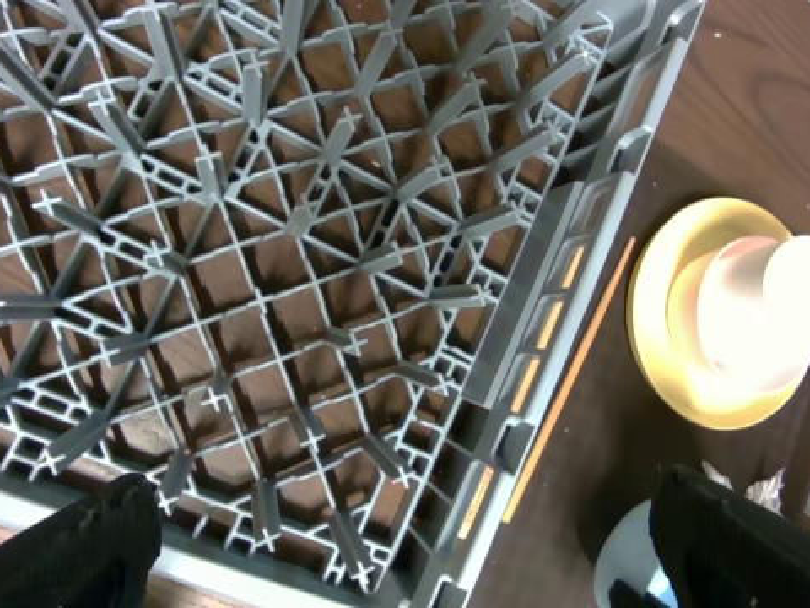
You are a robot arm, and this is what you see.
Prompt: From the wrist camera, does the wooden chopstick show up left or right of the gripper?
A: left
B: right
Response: B

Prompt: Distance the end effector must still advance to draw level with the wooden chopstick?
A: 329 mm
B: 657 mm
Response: A

